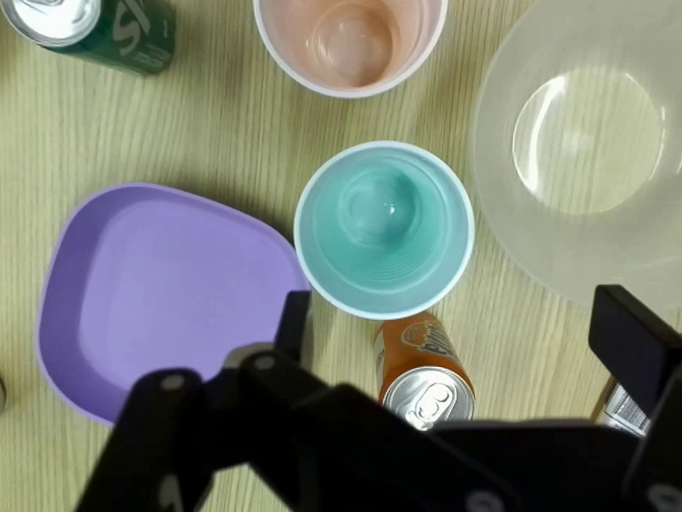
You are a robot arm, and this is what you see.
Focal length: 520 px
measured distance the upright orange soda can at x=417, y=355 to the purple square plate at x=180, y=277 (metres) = 0.199
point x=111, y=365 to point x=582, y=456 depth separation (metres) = 0.323
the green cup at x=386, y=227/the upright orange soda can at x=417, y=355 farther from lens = green cup
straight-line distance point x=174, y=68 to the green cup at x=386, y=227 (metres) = 0.188
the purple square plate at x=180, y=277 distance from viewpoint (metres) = 0.398
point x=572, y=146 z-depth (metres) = 0.369
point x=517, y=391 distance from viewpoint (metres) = 0.406
